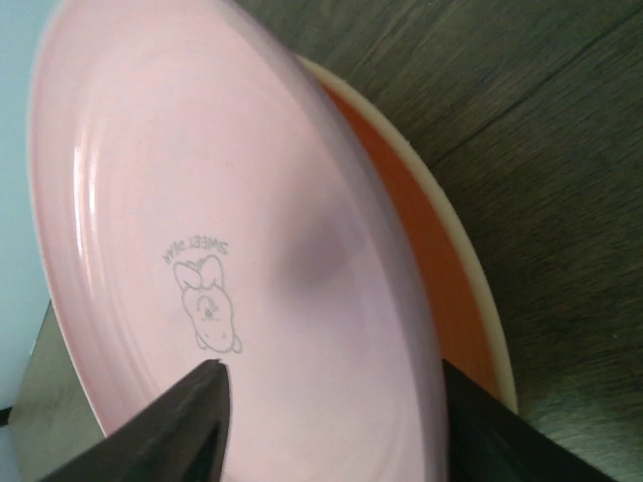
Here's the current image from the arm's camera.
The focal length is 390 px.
Question: So how far away from us is the surface at <488, 28> in this picture? Answer in cm. Round it.
Answer: 10 cm.

Question: Is the camera more than 4 cm away from the surface at <461, 407>? Yes or no?
Answer: Yes.

Question: The surface at <484, 167> and the surface at <18, 113>: which is further from the camera?
Answer: The surface at <18, 113>.

Question: What's the 3D distance the surface at <18, 113> to the surface at <461, 407>? Answer in cm. Round it.
Answer: 33 cm.

Question: Distance of the surface at <215, 242> from the lens? Answer in cm. Round it.
Answer: 13 cm.

